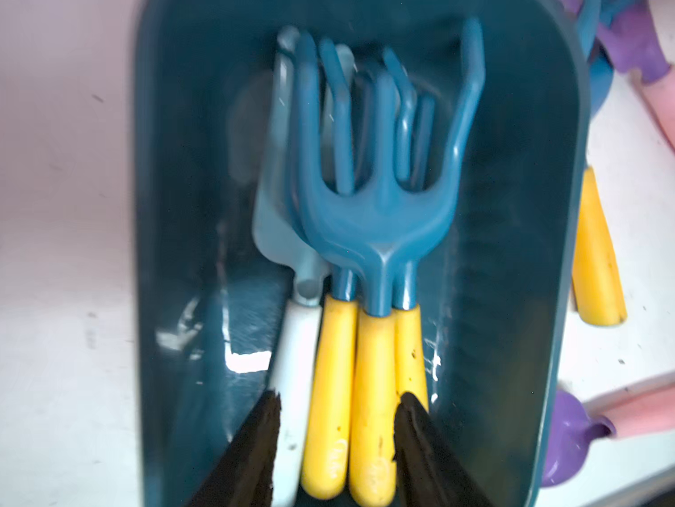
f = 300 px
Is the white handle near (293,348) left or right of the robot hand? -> left
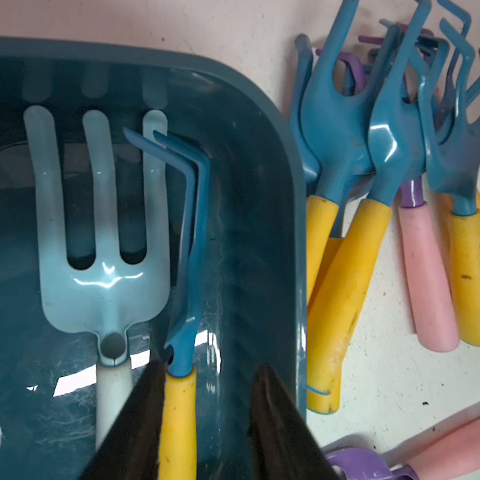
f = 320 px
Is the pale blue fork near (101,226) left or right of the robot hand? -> left
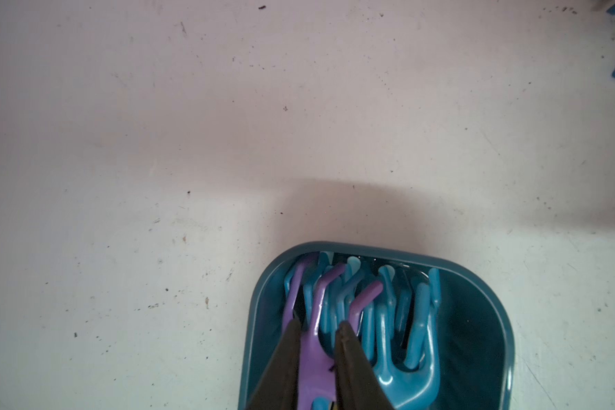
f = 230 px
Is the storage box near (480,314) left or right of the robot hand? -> right
